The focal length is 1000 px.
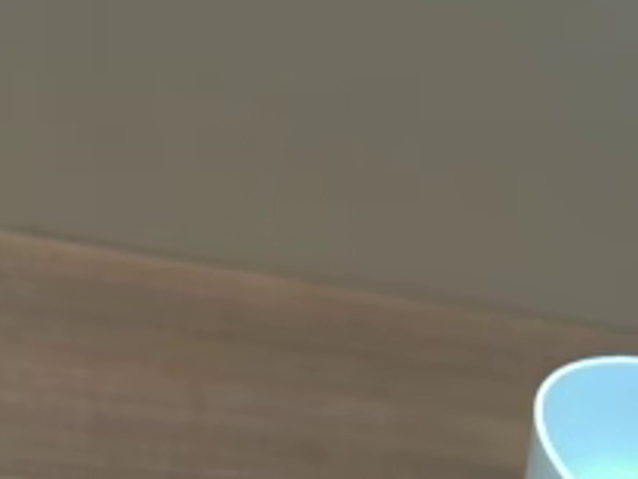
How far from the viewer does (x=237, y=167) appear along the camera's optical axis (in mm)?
626

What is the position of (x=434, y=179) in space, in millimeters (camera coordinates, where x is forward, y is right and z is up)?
(649, 72, 39)

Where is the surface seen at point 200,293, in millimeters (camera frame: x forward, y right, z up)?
(601, -72, -32)

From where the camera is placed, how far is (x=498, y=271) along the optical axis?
684mm

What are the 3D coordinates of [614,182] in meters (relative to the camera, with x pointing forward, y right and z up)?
(0.669, 0.191, 0.037)

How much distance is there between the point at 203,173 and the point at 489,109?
183 mm

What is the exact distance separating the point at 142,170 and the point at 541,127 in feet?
0.83

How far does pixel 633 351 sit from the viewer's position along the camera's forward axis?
2.251 ft

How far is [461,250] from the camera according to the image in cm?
67.3

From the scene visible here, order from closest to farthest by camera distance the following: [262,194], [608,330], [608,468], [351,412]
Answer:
[608,468] < [351,412] < [262,194] < [608,330]

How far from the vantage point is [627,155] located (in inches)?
26.04

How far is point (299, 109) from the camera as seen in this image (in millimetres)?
617

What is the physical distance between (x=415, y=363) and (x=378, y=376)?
1.39 inches

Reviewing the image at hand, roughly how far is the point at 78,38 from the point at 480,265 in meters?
0.30

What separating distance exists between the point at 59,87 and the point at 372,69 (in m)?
0.19

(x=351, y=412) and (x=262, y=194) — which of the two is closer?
(x=351, y=412)

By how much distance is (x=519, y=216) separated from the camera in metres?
0.67

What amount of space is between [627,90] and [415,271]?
0.17 m

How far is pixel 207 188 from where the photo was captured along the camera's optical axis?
2.064 feet

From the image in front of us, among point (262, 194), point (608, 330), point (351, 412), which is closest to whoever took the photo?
point (351, 412)

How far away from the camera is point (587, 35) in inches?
24.56

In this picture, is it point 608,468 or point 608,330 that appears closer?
point 608,468
